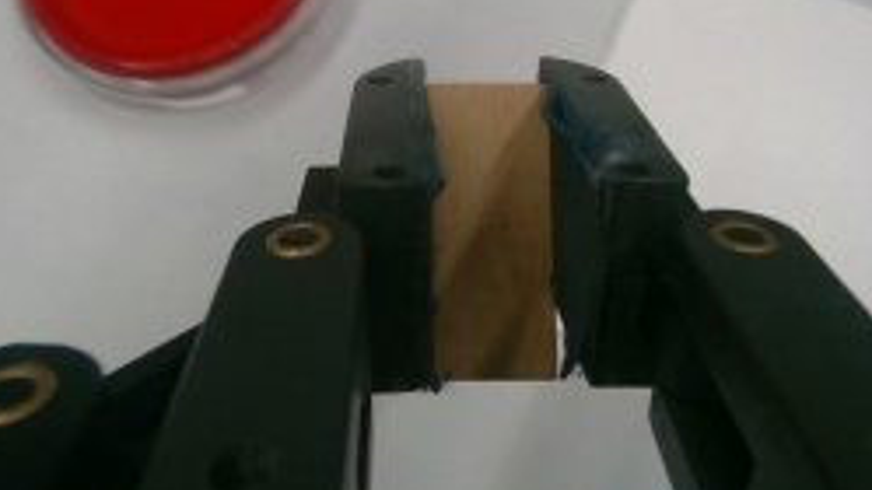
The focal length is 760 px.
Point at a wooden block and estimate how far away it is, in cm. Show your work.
Pixel: (495, 302)
Endpoints: (488, 84), (496, 374)
Size in pixels = √((496 − 488)² + (374 − 84)²) = 290 px
Actual size ≈ 3.8 cm
Distance = focal length × actual size / size in pixels = 760 × 3.8 / 290 = 10.0 cm
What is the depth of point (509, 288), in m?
0.099
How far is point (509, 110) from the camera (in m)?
0.101
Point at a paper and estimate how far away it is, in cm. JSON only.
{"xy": [835, 120], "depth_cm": 17.9}
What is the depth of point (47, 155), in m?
0.183
